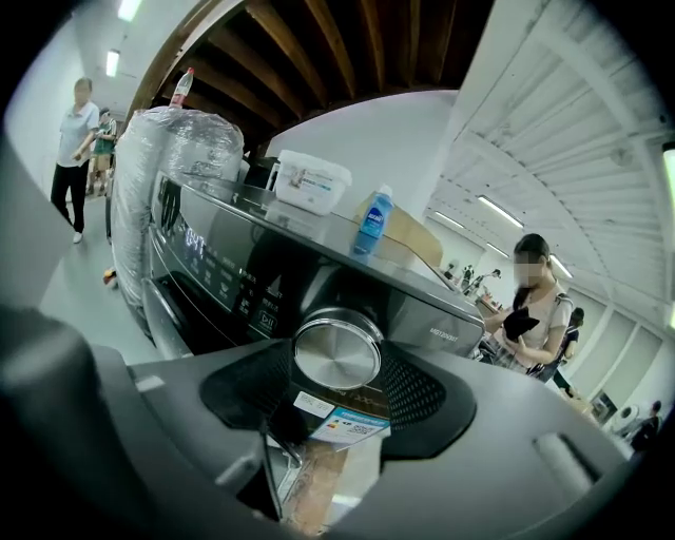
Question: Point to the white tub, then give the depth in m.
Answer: (x=308, y=178), 0.30 meters

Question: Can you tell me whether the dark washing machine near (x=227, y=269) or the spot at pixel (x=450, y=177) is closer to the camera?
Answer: the dark washing machine near (x=227, y=269)

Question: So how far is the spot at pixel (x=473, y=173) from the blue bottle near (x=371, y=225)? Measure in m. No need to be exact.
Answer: 3.68 meters

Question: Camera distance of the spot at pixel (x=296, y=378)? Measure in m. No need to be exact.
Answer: 0.13 meters

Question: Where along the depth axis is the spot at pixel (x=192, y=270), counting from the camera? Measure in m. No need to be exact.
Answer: 0.14 meters

